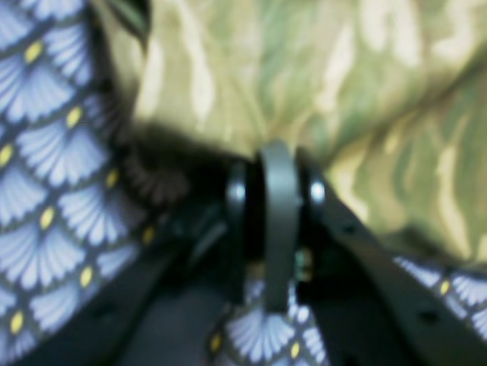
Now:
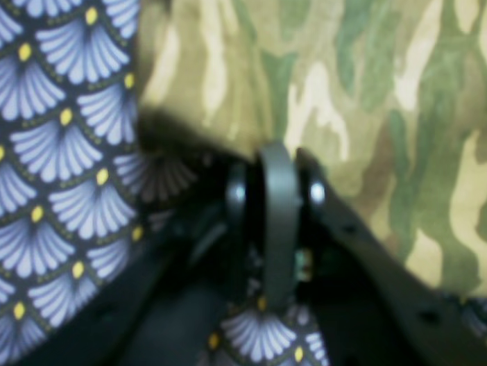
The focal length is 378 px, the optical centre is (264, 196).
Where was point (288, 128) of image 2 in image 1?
hidden
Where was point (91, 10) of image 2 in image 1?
out of view
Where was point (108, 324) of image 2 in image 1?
on the gripper
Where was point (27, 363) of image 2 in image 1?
on the gripper
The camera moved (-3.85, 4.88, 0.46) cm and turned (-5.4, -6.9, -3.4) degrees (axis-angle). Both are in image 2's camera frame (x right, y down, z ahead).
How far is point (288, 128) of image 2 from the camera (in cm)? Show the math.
In image 1: hidden, so can't triangulate
Depth ≈ 14.1 cm
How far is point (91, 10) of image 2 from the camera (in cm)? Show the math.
In image 1: out of view, so can't triangulate
Depth ≈ 14.4 cm
